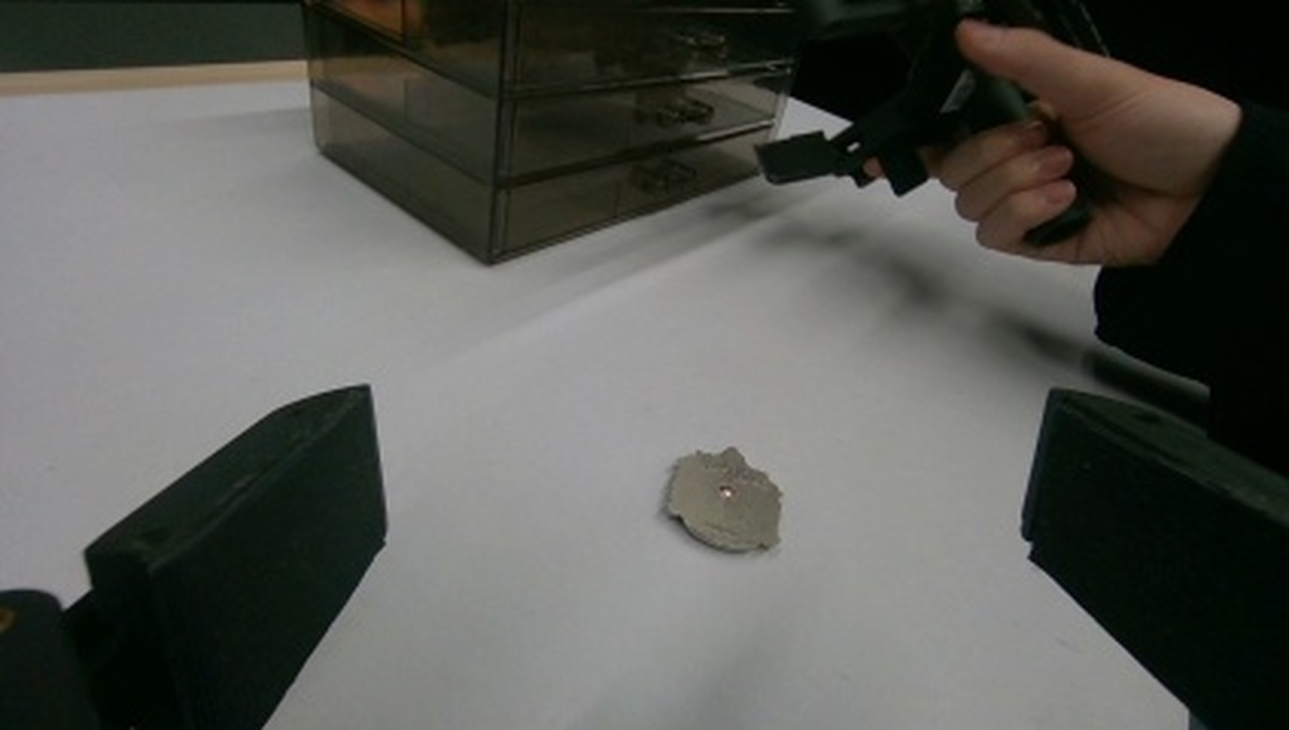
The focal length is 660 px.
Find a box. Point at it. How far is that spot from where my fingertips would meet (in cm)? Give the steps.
Where the fingertips would meet: at (704, 403), depth ≈ 11.2 cm
Box: at (533, 117), depth ≈ 25.4 cm
Ahead = object depth - fingertip depth = 25.4 - 11.2 = 14.2 cm
Right of the fingertips ≈ -5.2 cm
Down from the fingertips ≈ -10.2 cm
Distance = √(ahead² + right² + down²) = √(14.2² + (-5.2)² + (-10.2)²) = 18.2 cm
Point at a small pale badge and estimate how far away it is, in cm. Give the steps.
Location: (722, 494)
Opposite edges: (671, 493), (779, 505)
Size in the image = √((779 - 671)² + (505 - 493)²) = 109 px
True size ≈ 3.4 cm
Distance = focal length × true size / size in the image = 660 × 3.4 / 109 = 20.6 cm
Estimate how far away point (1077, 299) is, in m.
0.382
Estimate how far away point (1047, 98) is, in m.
0.270
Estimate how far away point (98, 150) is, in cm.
29.0
